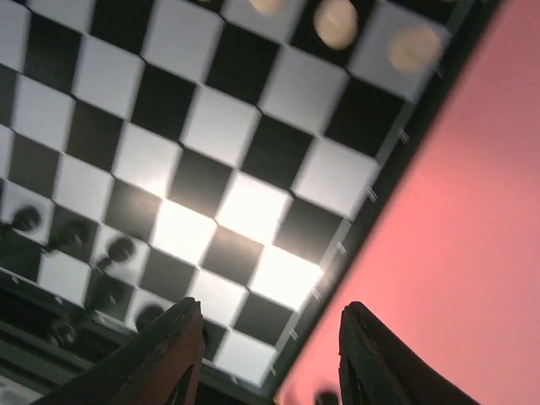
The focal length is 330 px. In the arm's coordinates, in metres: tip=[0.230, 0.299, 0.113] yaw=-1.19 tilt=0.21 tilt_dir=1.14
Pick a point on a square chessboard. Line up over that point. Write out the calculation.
Square chessboard: pixel (201, 130)
Where the gripper would land: (298, 219)
Error right in the image ≈ -0.051 m
Error up in the image ≈ 0.045 m
Image right, in the arm's axes = (cos(yaw), sin(yaw)) = (cos(-1.19), sin(-1.19)) = (0.372, -0.928)
Image up, in the arm's axes = (-sin(yaw), cos(yaw)) = (0.928, 0.372)
Move = error right × image right + error up × image up = -0.051 × (0.372, -0.928) + 0.045 × (0.928, 0.372) = (0.023, 0.064) m
Goal = tip + move = (0.230, 0.299) + (0.023, 0.064) = (0.253, 0.363) m
Distance to move = √(0.023² + 0.064²) = 0.068 m
Lined up to begin with (within 0.02 m)? 0.068 ≥ 0.02, so no
